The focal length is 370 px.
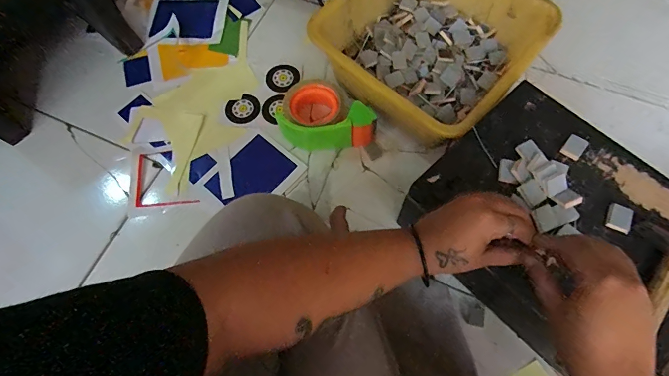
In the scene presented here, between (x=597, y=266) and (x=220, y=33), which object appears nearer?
(x=597, y=266)

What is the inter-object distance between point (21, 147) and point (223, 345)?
628 mm

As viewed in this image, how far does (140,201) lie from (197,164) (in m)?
0.10

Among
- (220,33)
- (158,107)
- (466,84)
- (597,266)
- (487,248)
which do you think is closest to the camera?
(597,266)

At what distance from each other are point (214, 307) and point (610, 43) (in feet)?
2.51

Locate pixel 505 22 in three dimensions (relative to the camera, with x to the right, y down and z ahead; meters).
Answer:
(0.263, -0.254, 0.574)

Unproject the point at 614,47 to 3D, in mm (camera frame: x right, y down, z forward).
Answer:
(484, -244, 646)

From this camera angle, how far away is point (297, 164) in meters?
0.58

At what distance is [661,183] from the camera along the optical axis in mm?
403

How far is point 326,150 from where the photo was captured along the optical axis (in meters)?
0.59

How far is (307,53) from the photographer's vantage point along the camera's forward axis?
68.3 centimetres

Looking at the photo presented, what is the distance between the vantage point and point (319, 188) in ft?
1.88

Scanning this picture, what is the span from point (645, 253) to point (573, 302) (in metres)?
0.16

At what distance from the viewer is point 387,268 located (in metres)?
0.32

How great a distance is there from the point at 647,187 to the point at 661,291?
0.388ft

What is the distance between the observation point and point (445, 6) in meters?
0.62

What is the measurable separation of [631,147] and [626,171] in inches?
7.01

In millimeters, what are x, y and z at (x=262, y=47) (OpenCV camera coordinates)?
(-133, -258, 686)

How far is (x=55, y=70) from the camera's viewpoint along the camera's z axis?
665mm

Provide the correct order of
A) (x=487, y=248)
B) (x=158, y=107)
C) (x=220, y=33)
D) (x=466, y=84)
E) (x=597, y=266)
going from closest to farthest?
(x=597, y=266)
(x=487, y=248)
(x=466, y=84)
(x=158, y=107)
(x=220, y=33)

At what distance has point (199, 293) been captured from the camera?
23.8 centimetres

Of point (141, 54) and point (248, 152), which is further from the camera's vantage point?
point (141, 54)
